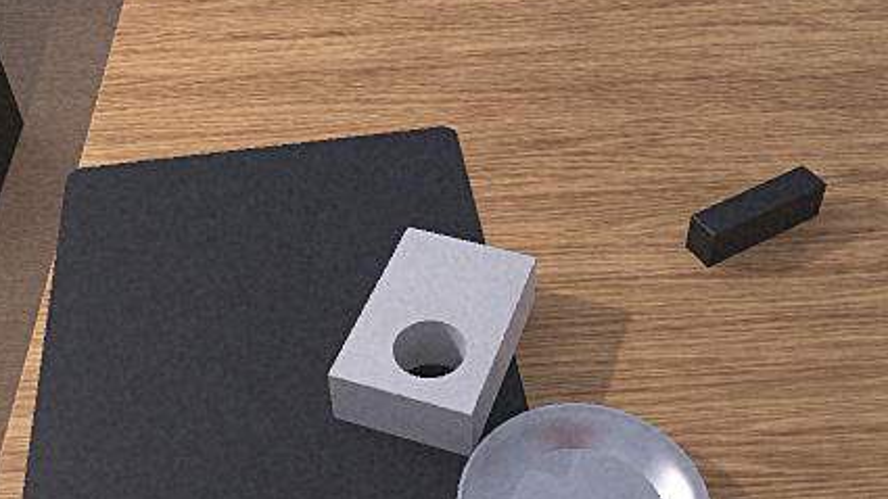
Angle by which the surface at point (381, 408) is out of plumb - 0°
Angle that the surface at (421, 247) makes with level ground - 0°
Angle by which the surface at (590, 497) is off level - 0°
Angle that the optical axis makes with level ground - 45°
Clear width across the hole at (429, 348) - 39 mm
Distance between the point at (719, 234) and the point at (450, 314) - 174 mm
